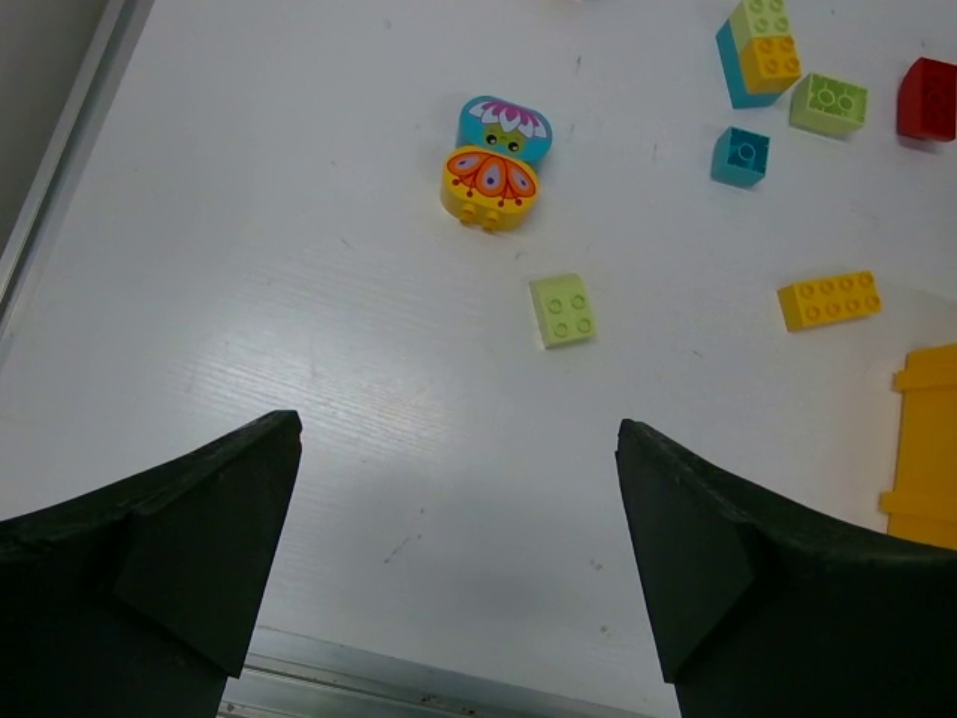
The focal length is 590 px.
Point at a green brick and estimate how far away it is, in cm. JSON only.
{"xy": [559, 298], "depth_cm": 38.5}
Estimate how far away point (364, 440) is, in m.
0.374
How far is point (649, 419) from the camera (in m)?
0.398
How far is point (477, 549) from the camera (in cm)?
37.2
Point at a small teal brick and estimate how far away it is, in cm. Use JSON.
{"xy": [739, 163], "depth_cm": 42.0}
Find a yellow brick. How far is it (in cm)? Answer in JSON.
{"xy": [829, 299], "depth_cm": 40.9}
